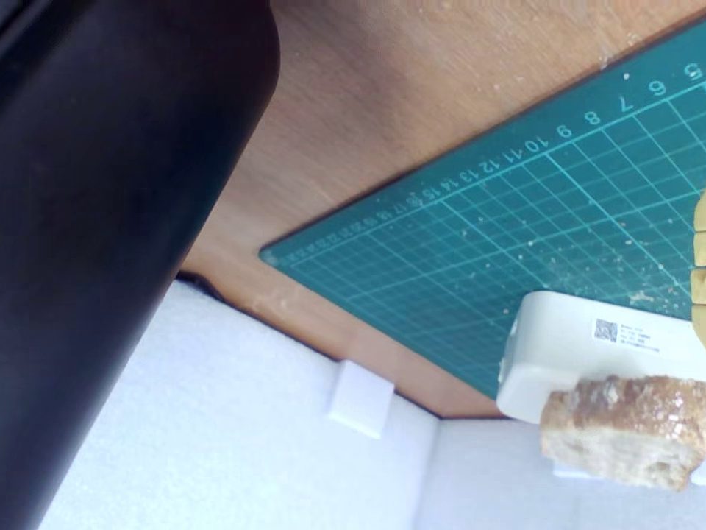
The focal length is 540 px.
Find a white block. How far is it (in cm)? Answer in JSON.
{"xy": [362, 396], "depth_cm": 62.0}
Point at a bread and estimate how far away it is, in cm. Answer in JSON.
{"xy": [626, 428], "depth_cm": 28.0}
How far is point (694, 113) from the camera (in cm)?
22.2
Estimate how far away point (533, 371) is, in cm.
34.8
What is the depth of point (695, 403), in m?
0.27
